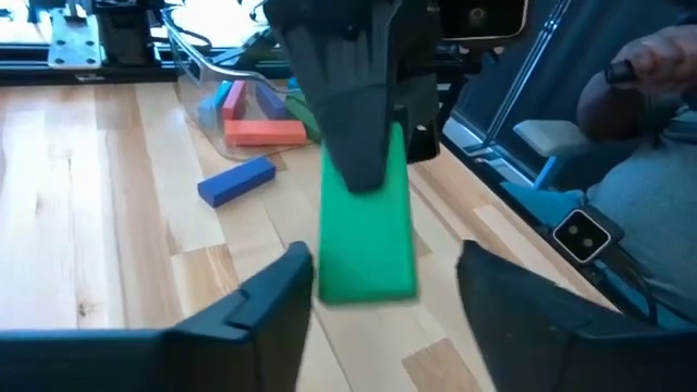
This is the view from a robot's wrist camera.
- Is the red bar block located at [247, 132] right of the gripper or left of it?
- left
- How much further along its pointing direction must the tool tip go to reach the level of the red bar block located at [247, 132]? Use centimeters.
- 29.9 cm
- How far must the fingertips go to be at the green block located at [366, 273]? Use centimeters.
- 0.8 cm
